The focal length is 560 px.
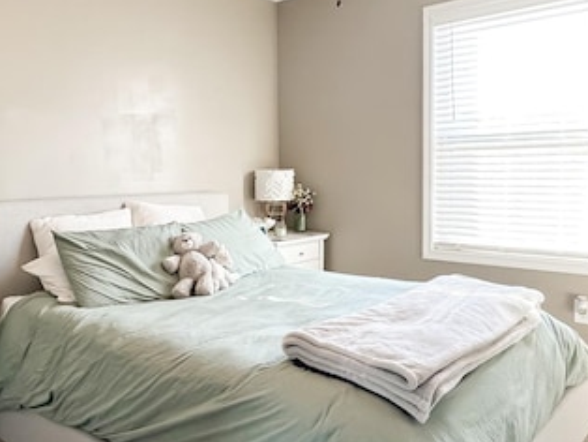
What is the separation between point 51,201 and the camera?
323 centimetres

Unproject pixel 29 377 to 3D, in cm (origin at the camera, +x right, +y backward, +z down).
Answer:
(-113, -242, 68)

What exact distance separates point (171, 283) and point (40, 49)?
5.36 feet

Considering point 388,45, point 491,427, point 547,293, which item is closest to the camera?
point 491,427

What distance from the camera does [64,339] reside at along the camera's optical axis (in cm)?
233

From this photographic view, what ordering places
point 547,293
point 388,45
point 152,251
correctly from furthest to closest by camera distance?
point 388,45
point 547,293
point 152,251

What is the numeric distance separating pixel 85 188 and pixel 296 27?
2.17 meters

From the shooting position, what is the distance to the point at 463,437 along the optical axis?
1400mm

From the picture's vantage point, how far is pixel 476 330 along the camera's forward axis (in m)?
1.77

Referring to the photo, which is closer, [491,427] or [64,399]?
[491,427]

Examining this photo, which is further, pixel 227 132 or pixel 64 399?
pixel 227 132

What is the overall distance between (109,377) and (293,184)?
8.88ft

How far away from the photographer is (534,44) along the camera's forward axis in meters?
3.38

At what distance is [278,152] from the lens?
4.83m

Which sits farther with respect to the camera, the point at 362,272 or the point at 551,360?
the point at 362,272

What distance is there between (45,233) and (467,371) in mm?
2359

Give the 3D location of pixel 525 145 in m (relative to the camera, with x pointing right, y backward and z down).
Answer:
(1.45, -3.45, -0.46)

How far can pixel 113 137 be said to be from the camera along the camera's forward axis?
12.2 feet

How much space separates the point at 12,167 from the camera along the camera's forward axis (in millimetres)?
3245

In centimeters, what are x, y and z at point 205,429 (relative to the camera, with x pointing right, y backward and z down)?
(-26, -162, 62)

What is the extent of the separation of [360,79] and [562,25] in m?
1.43

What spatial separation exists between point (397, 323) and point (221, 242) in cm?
154

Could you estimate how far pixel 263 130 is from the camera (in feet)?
15.5
